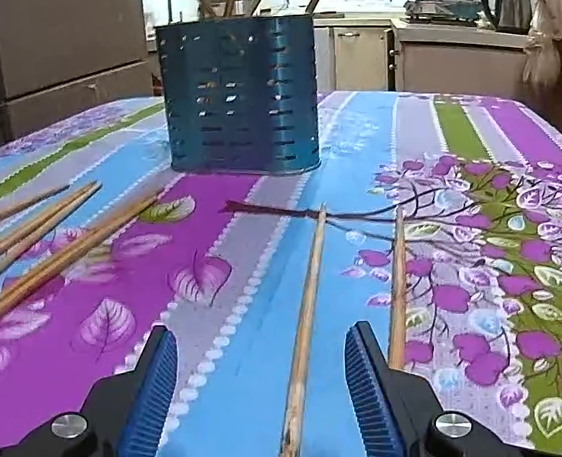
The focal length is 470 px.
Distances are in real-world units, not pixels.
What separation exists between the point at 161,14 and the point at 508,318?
2680 mm

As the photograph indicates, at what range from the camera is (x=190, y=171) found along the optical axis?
0.44 metres

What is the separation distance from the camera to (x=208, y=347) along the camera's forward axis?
0.21 meters

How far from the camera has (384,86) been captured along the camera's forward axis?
9.414ft

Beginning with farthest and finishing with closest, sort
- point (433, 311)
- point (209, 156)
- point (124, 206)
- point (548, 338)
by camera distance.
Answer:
1. point (209, 156)
2. point (124, 206)
3. point (433, 311)
4. point (548, 338)

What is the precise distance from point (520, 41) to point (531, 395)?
61.81 inches

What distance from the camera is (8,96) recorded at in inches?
32.44

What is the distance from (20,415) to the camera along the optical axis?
0.17 metres

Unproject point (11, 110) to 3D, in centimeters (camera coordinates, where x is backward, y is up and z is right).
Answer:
(-83.7, 23.9, -54.9)

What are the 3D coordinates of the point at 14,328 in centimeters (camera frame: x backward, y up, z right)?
(-22.5, -5.6, -14.4)

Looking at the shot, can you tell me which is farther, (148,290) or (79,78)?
(79,78)

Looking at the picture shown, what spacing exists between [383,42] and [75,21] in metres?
2.21

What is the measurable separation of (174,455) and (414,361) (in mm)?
106

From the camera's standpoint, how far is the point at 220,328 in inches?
8.84

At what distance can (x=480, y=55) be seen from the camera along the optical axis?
1423 mm

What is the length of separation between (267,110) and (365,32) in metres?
2.69

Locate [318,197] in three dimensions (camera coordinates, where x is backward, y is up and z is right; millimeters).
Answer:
(-362, 24, 29)

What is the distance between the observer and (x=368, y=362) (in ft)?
0.34

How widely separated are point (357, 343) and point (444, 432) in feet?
0.13

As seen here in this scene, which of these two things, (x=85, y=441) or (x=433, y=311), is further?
(x=433, y=311)

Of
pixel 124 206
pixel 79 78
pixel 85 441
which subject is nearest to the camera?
pixel 85 441

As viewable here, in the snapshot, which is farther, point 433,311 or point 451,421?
point 433,311

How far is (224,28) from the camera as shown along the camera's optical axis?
37.0 centimetres
